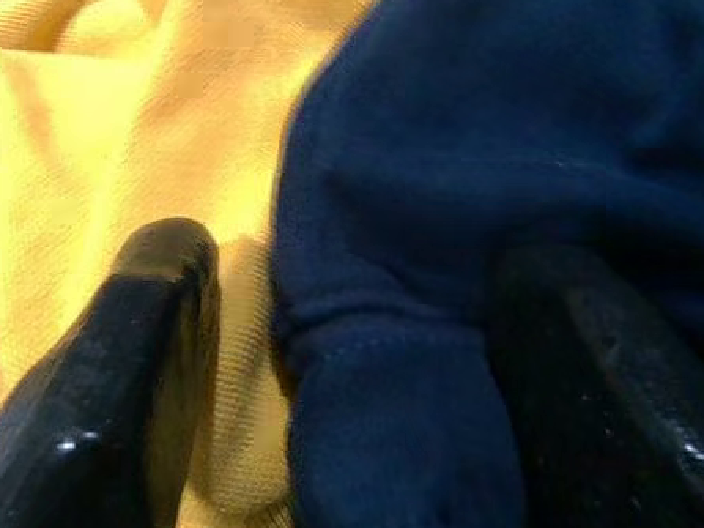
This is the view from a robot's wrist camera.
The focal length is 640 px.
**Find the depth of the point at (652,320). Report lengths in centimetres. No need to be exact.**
Approx. 7 cm.

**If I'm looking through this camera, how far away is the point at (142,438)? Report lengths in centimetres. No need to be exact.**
Approx. 6 cm.

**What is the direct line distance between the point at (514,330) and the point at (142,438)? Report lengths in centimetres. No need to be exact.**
Approx. 5 cm.

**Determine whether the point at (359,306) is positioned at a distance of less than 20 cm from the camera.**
Yes.

